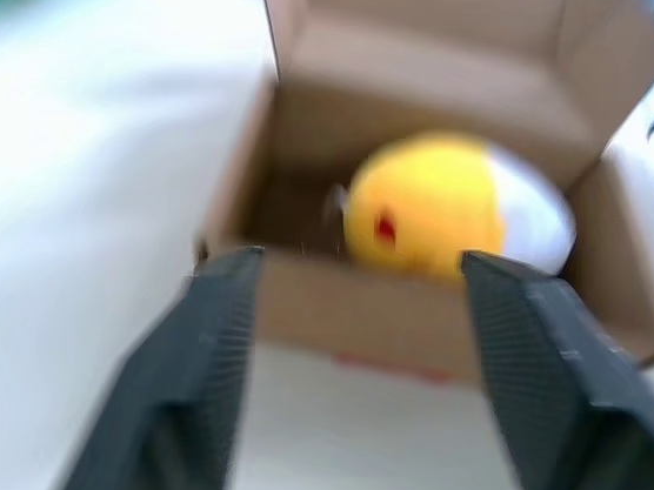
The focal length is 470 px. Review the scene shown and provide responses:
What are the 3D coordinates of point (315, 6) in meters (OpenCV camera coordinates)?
(-0.006, -0.119, 0.227)

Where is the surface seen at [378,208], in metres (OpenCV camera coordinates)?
(0.018, -0.013, 0.165)

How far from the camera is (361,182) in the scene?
0.175 meters

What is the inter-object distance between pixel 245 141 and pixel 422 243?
7.3 cm

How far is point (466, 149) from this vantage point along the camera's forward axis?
0.176 m

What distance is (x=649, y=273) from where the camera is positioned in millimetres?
157

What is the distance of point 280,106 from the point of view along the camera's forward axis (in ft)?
0.660

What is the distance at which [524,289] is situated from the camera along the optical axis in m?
0.072

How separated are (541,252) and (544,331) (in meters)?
0.114

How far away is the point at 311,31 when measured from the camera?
0.213 metres

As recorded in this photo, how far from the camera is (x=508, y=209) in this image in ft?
0.539

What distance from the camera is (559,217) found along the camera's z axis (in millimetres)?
175

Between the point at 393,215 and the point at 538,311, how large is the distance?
0.097 metres

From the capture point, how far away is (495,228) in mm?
159

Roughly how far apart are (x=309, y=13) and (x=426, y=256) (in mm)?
141

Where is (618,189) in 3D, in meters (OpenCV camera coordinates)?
(0.115, -0.022, 0.181)

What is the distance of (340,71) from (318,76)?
0.036ft

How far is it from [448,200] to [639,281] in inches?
2.82
